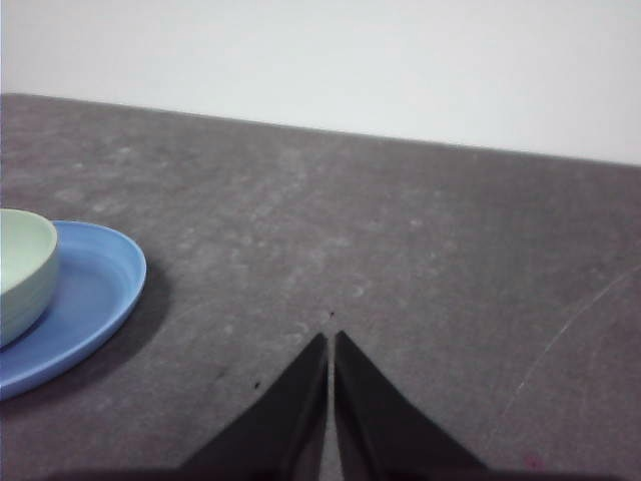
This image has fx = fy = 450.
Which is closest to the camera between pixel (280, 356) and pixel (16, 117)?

pixel (280, 356)

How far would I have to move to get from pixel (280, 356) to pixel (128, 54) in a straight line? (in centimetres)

67.6 cm

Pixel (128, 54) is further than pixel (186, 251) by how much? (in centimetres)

35.5 cm

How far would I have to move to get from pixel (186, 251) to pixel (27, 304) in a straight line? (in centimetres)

14.9 cm

